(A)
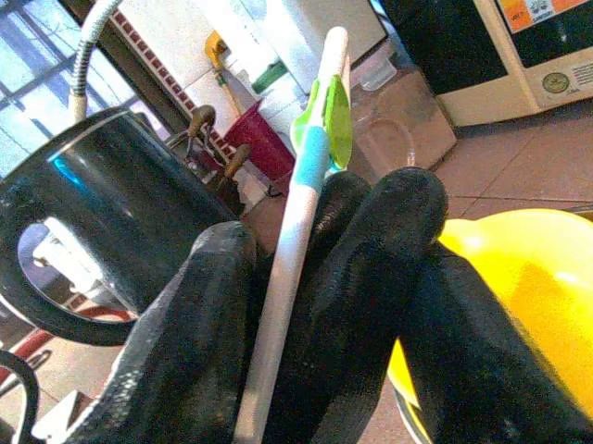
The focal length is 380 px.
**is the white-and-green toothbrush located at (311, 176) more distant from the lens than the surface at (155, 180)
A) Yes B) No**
B) No

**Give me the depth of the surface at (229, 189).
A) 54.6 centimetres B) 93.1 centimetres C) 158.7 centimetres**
A) 54.6 centimetres

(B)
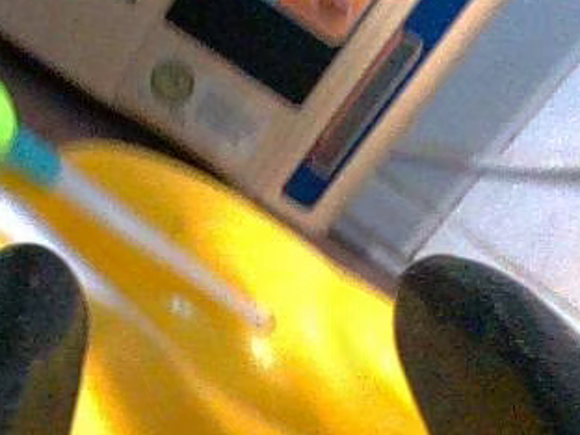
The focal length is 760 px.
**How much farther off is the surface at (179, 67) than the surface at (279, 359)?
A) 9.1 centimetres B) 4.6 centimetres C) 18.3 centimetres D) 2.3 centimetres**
A) 9.1 centimetres

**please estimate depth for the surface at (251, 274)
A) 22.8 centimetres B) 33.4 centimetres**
A) 22.8 centimetres

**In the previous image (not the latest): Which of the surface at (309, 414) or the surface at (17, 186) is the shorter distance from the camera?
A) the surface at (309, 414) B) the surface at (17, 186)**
A) the surface at (309, 414)

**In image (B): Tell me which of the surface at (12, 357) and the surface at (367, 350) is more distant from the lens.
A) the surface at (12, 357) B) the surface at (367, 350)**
B) the surface at (367, 350)

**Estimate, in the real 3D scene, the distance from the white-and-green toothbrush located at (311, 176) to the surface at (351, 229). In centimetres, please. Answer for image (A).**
1.8 centimetres

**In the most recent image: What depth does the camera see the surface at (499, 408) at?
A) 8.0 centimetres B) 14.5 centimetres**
A) 8.0 centimetres

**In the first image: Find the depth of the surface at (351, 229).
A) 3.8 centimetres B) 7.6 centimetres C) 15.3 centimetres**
B) 7.6 centimetres

